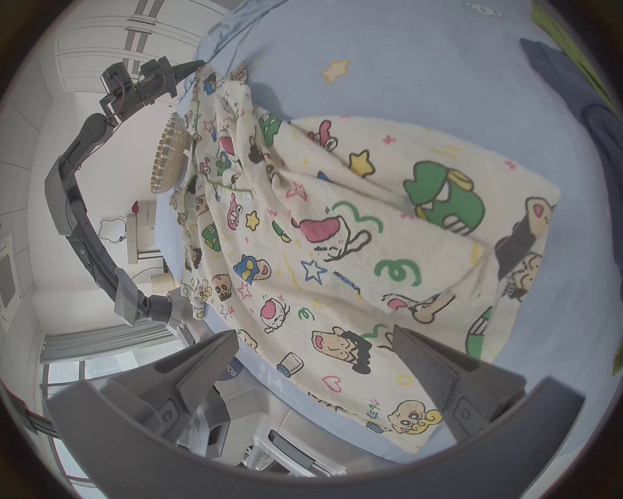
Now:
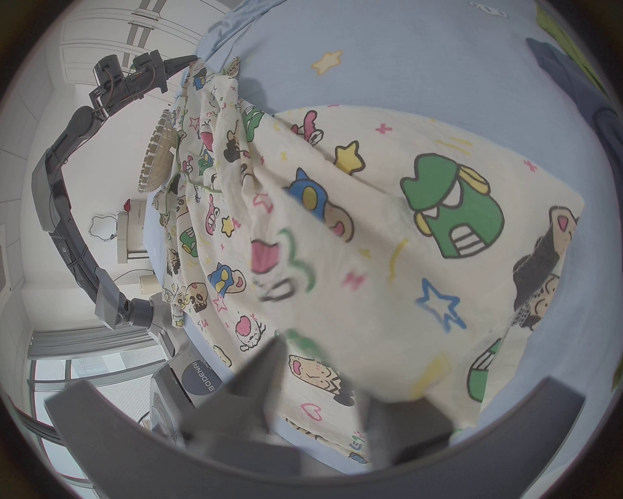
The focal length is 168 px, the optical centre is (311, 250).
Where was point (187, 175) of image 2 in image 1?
[204, 176]
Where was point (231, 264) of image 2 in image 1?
[256, 255]
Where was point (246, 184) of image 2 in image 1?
[275, 182]
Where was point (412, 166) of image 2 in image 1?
[412, 171]
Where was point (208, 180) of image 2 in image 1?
[228, 180]
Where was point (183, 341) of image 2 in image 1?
[203, 332]
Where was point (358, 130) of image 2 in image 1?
[368, 140]
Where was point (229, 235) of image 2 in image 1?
[253, 229]
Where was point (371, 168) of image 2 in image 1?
[379, 172]
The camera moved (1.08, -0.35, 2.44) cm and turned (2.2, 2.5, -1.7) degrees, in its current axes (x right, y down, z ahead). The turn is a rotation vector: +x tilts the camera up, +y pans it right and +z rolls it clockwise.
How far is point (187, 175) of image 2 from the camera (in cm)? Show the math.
In image 1: (204, 176)
Lens distortion: too large to triangulate
Estimated depth ≈ 22.4 cm
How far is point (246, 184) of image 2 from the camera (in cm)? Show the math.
In image 1: (275, 182)
Lens distortion: small
With the camera's turn undone = (275, 182) rotated by (-2.2, -2.5, 1.7) degrees = (270, 188)
Parallax in x = 270 − 246 = 24 px
Pixels from centre = 270 − 311 = -41 px
Depth = (focal length × move right − pixels from centre × move ahead) ÷ parallax = (168 × 1.08 − (-41) × 2.44) ÷ 24 = (181.44 − (-100.04)) ÷ 24 = 281.48 ÷ 24 = 11.7 cm
